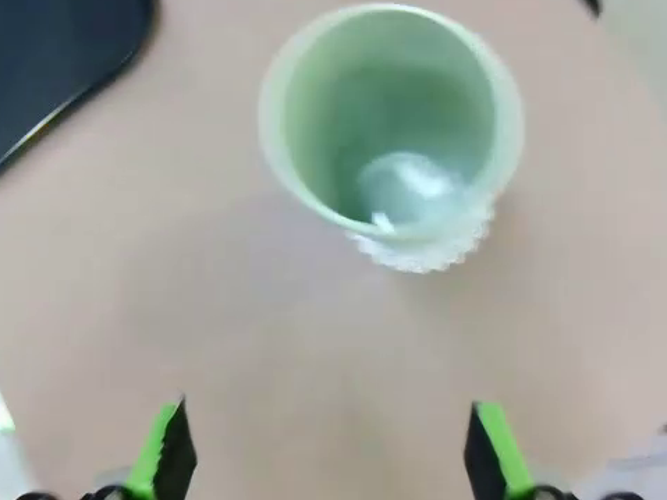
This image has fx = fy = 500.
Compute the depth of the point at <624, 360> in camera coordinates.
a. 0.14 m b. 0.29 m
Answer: b.
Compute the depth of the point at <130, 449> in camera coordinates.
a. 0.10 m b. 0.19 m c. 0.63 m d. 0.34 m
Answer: d.
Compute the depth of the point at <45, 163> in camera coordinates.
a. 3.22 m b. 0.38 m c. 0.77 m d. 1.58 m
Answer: b.
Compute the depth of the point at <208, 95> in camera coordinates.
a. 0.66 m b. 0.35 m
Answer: b.
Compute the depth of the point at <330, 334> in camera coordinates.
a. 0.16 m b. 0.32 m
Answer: b.
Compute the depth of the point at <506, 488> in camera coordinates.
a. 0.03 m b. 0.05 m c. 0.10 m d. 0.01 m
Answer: c.
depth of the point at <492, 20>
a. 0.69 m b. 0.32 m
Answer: b.
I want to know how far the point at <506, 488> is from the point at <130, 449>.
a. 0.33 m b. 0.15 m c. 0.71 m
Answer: a.
